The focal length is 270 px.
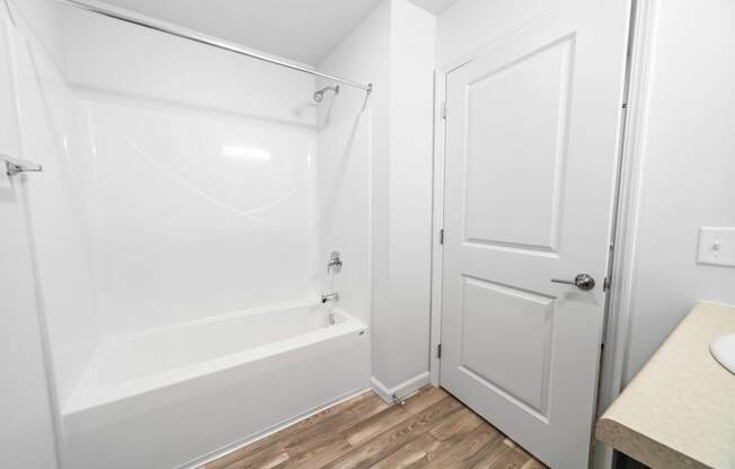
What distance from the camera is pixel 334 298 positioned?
222 centimetres

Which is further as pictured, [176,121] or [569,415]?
[176,121]

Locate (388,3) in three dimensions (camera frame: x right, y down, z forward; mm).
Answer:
(116, -1287, 1527)

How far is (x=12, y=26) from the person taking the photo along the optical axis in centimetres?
100

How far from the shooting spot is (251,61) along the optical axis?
6.75 ft

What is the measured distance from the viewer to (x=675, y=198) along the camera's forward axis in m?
0.92

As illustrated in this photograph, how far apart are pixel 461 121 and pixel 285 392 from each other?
1.81 m

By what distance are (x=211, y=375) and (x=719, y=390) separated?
1.67 m

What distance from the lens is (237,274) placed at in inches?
82.6

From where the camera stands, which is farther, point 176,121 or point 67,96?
point 176,121

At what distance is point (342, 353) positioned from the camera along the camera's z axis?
1.72m

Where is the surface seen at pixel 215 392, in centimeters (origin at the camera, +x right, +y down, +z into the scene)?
(-74, 77, 134)

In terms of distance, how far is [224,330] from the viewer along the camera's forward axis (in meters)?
1.99

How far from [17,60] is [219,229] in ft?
3.90

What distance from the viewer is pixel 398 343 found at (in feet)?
5.61

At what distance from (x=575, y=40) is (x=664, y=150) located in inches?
21.4

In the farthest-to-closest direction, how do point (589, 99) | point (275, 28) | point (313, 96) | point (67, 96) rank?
point (313, 96)
point (275, 28)
point (67, 96)
point (589, 99)

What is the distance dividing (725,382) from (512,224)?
0.88 meters

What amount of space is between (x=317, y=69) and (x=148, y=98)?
1.23m

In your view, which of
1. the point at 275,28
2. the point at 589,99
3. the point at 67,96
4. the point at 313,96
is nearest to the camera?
the point at 589,99

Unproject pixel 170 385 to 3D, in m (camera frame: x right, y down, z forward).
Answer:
(-0.89, 0.68, 1.24)

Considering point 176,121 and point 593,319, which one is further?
point 176,121

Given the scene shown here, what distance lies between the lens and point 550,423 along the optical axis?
124cm
